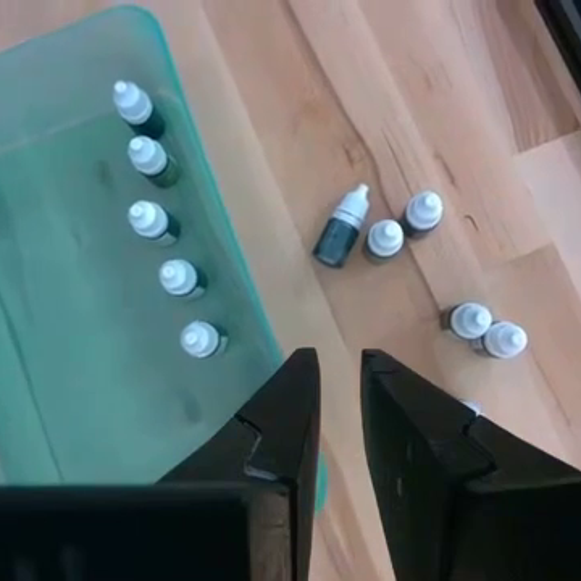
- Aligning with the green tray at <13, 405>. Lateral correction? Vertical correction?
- Adjust 173 millimetres to the left and 113 millimetres down.
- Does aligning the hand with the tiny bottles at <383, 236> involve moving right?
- yes
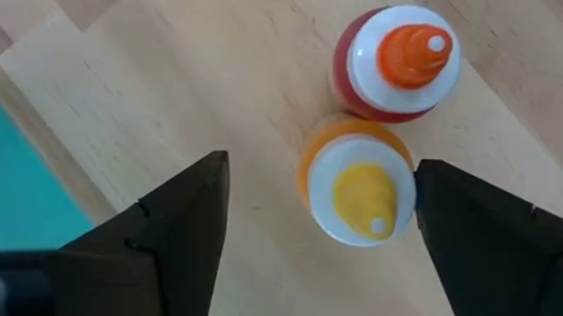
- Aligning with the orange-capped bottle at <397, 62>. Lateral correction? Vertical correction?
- Adjust 15 millimetres to the right and 31 millimetres up.
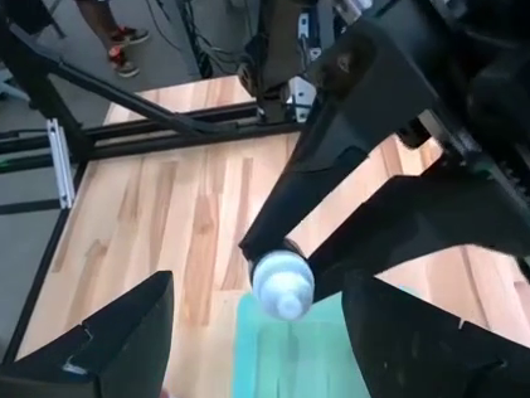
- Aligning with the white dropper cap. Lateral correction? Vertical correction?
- Adjust 4 millimetres to the right and 2 millimetres up.
